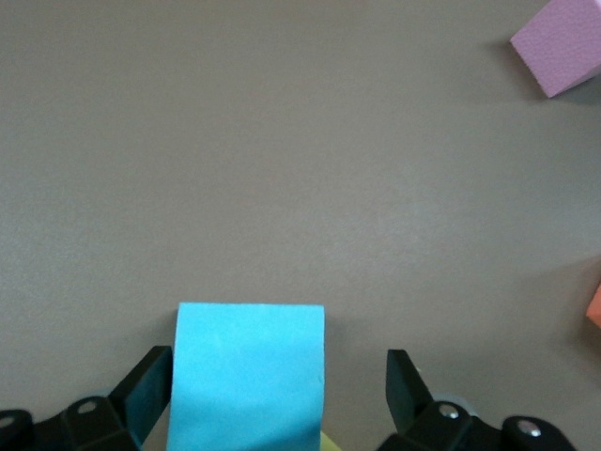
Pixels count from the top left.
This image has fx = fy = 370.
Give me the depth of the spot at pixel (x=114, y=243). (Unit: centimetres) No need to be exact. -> 20 cm
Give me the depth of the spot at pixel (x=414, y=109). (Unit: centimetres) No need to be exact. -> 26 cm
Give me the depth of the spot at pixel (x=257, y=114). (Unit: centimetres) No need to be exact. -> 23 cm
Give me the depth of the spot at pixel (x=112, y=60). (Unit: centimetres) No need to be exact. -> 22 cm
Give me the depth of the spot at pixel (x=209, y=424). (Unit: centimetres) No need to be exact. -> 13 cm
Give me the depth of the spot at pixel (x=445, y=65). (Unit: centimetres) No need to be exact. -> 28 cm
